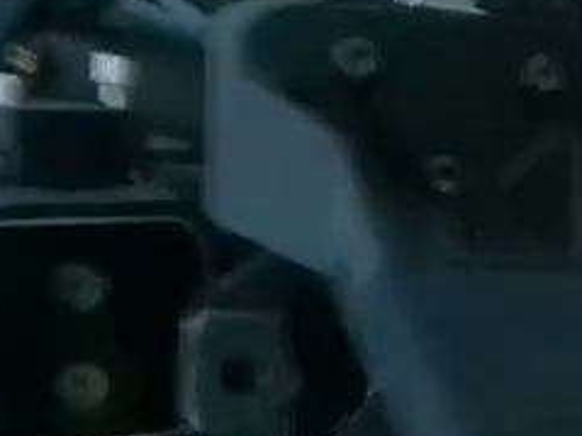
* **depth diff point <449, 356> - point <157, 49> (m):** -0.120
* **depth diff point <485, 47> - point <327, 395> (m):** -0.037
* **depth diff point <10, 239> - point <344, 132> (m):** 0.051
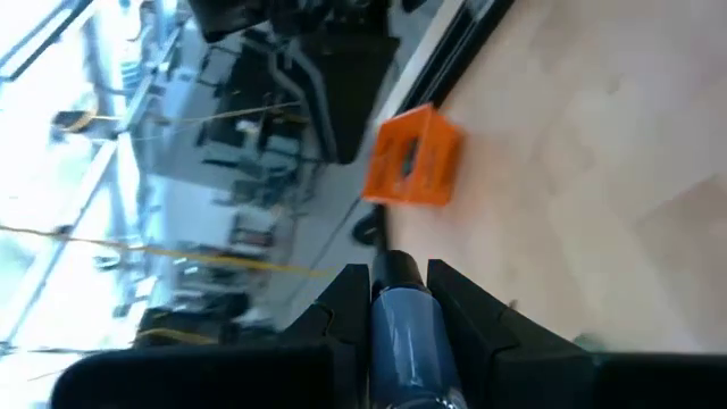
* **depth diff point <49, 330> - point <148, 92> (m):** -0.706
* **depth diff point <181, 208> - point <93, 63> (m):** 0.854
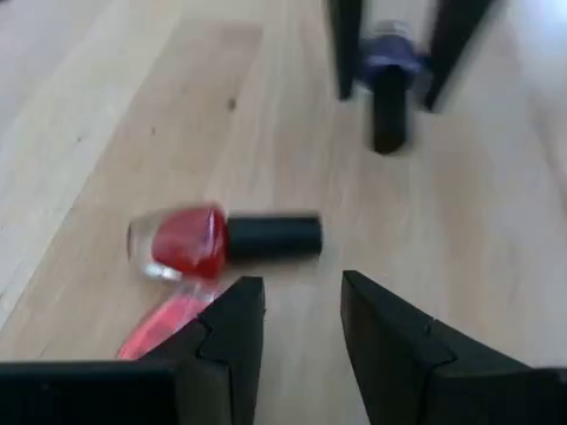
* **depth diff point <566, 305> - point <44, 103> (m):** -0.039
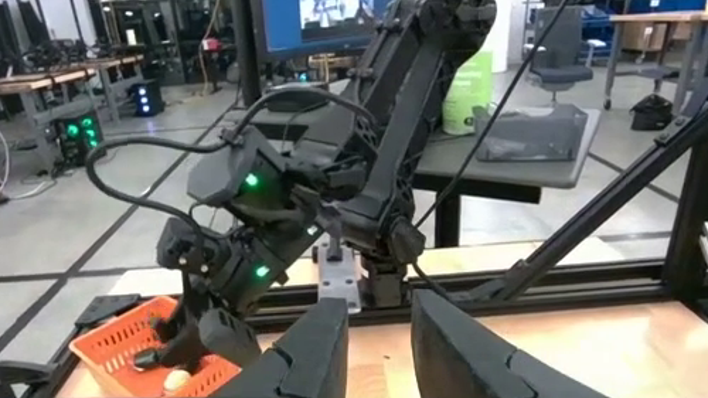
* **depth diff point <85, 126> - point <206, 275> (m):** 3.697
